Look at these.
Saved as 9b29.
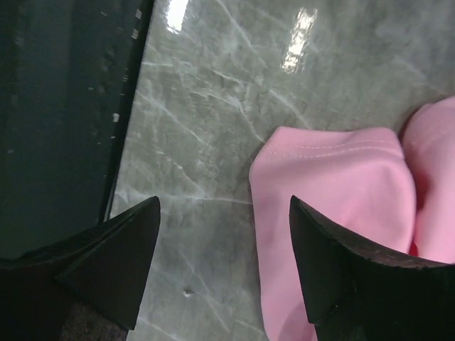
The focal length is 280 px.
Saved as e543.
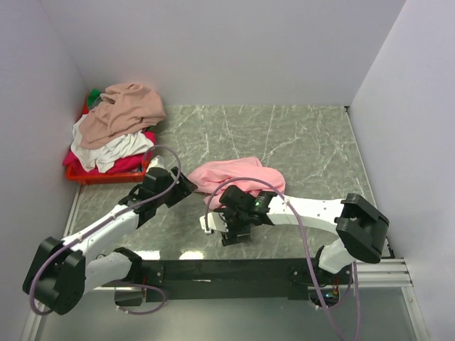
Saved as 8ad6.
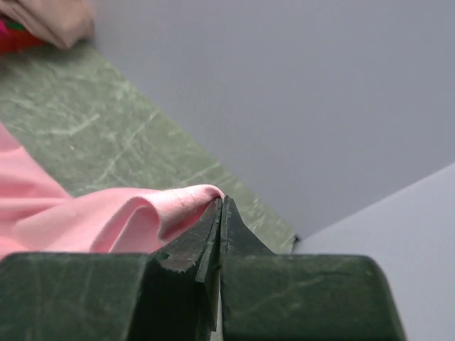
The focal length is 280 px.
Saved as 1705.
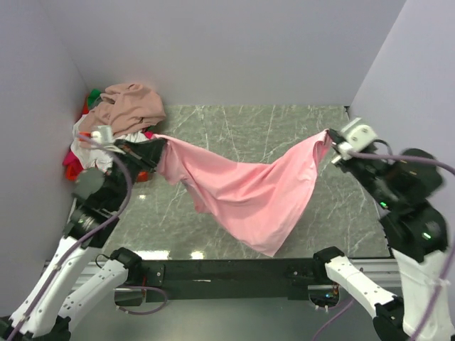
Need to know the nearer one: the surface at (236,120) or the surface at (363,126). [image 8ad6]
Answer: surface at (363,126)
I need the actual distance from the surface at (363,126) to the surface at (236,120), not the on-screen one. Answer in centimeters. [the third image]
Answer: 31.4
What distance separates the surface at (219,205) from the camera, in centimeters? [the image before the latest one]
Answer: 13.0
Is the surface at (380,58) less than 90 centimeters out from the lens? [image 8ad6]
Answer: Yes
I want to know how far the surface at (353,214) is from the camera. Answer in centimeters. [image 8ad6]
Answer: 75.8
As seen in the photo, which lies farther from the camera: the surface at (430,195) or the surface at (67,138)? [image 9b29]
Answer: surface at (67,138)
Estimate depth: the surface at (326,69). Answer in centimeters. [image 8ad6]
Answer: 59.1
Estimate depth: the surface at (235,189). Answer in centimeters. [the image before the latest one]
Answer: 83.6
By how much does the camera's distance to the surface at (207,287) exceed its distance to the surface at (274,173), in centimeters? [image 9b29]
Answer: 5.2
